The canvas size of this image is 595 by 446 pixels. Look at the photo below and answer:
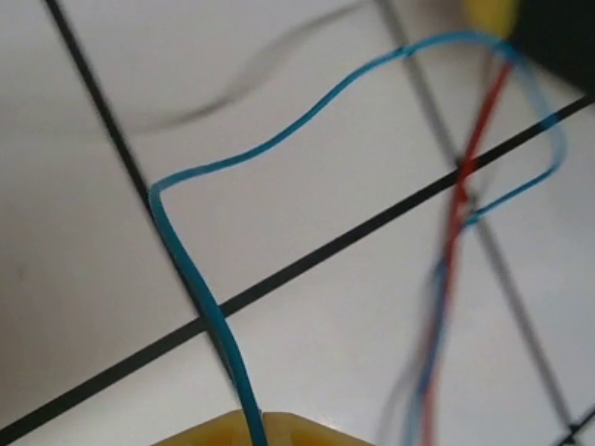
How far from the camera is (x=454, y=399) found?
18.8 centimetres

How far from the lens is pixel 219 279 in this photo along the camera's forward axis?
0.155 m

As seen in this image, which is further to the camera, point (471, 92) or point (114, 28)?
point (471, 92)

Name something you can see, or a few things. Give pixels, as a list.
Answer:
- blue strand [204, 300]

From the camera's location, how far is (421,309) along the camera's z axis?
7.31 inches

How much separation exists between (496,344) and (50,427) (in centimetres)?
14.1

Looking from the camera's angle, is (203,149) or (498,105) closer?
(203,149)

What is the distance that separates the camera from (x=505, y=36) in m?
0.167

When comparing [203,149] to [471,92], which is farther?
[471,92]

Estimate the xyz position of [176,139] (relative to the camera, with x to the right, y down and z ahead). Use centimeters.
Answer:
(-3.2, -2.2, 15.4)

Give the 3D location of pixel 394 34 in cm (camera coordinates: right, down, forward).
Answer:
(3.1, -6.1, 19.3)

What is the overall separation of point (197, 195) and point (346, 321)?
5.7cm

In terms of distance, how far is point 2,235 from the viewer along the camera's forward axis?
0.431ft

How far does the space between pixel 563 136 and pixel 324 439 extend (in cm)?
18.4

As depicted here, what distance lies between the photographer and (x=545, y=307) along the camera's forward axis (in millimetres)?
211

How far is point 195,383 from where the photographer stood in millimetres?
149

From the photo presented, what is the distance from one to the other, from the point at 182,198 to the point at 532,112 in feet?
0.449

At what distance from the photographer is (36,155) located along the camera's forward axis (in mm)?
137
